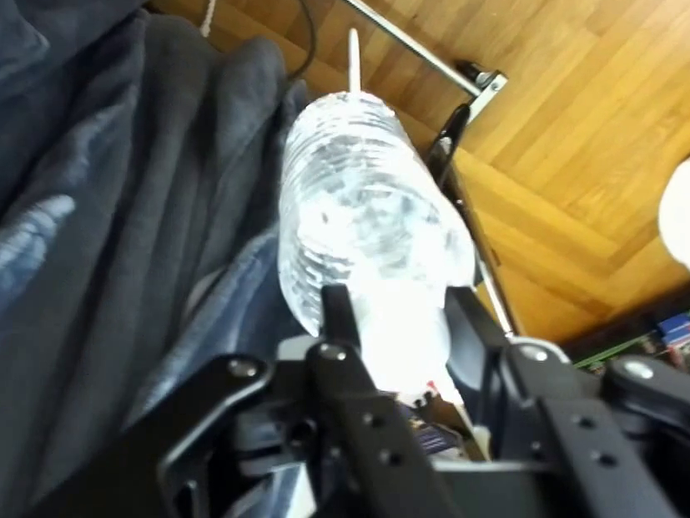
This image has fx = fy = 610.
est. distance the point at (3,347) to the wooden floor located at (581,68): 139 centimeters.
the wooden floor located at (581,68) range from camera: 142 centimeters.
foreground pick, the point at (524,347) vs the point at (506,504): The point at (506,504).
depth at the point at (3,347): 32 centimeters.
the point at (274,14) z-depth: 126 centimeters.
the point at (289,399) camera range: 12 centimeters.
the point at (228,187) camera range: 53 centimeters.
